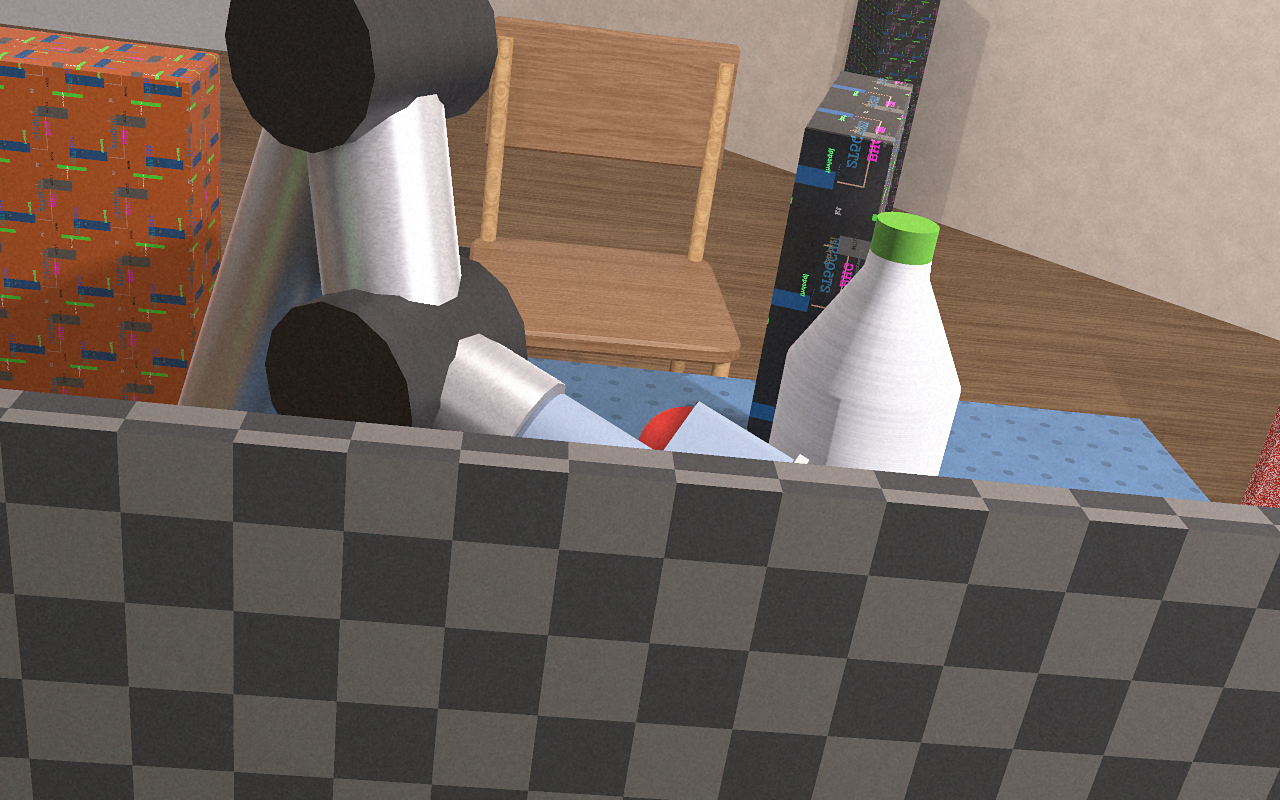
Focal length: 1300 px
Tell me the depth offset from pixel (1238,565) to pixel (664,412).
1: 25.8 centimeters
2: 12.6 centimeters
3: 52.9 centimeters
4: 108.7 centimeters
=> 3: 52.9 centimeters
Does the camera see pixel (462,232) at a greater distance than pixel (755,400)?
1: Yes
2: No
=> 1: Yes
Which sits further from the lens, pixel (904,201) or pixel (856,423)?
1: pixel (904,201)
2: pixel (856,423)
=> 1: pixel (904,201)
